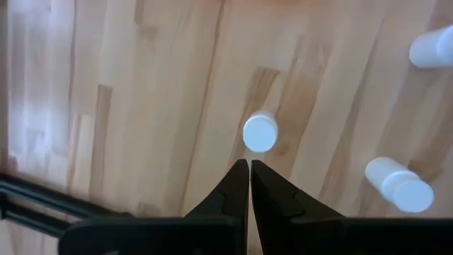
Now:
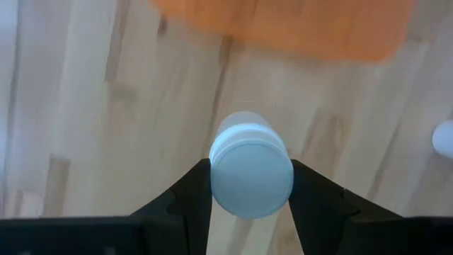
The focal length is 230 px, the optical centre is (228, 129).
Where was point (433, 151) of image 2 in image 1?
[411, 64]
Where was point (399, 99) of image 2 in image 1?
[375, 16]
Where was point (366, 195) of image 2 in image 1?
[350, 108]
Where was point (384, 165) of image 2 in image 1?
[365, 79]
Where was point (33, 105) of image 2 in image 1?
[86, 47]
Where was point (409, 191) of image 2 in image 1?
[391, 103]
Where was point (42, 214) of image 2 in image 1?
[94, 132]
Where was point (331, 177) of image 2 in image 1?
[317, 93]
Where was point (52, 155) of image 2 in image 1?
[99, 84]
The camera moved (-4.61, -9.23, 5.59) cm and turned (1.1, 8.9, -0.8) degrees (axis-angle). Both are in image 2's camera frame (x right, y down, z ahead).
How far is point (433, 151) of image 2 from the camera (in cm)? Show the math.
Match in image 1: (411, 64)
Lens distortion: small
Without the rotation = (411, 64) rotated by (-1.1, -8.9, 0.8) degrees = (359, 77)
Parallax in x = 359 - 433 = -74 px
Pixels from centre = 359 - 228 = 131 px
Depth = (focal length × move right - pixels from centre × move ahead) / parallax = (230 × (-4.61) - 131 × 5.59) / (-74) = (-1060.3 - 732.29) / (-74) = -1792.59 / (-74) = 24.2 cm
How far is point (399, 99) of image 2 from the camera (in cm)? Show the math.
Match in image 1: (375, 16)
Lens distortion: small
Without the rotation = (375, 16) rotated by (-1.1, -8.9, 0.8) degrees = (329, 32)
Parallax in x = 329 - 399 = -70 px
Pixels from centre = 329 - 228 = 101 px
Depth = (focal length × move right - pixels from centre × move ahead) / parallax = (230 × (-4.61) - 101 × 5.59) / (-70) = (-1060.3 - 564.59) / (-70) = -1624.89 / (-70) = 23.2 cm
